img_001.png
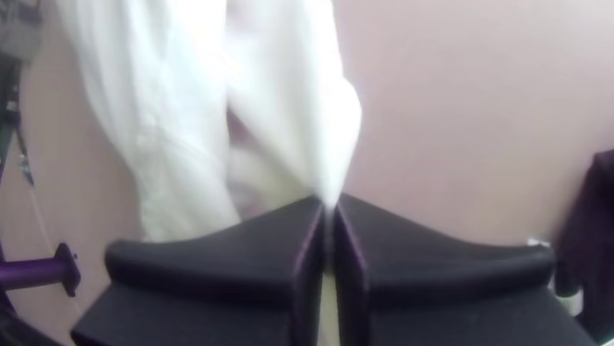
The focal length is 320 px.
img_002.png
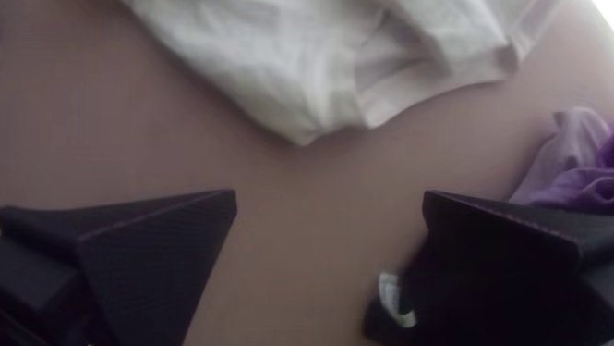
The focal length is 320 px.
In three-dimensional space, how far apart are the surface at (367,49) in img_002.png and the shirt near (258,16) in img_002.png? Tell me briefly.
Close to 9.6 cm.
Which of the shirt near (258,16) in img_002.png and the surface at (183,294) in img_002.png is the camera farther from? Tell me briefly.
The shirt near (258,16) in img_002.png is farther.
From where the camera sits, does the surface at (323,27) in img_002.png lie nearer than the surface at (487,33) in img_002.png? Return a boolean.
false
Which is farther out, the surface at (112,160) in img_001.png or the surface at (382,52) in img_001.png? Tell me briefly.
The surface at (112,160) in img_001.png, by depth.
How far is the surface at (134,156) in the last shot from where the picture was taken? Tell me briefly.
About 25.7 cm from the camera.
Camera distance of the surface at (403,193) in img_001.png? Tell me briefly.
It's about 16.0 cm away.
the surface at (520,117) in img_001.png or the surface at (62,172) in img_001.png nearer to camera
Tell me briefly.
The surface at (520,117) in img_001.png, by the look of it.
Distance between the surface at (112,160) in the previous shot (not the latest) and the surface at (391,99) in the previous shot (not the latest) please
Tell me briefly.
Around 22.4 cm, point to point.
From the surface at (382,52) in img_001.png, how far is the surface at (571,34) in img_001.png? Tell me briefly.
Roughly 12.0 cm.
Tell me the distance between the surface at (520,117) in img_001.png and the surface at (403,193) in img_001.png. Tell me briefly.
Around 7.6 cm, point to point.
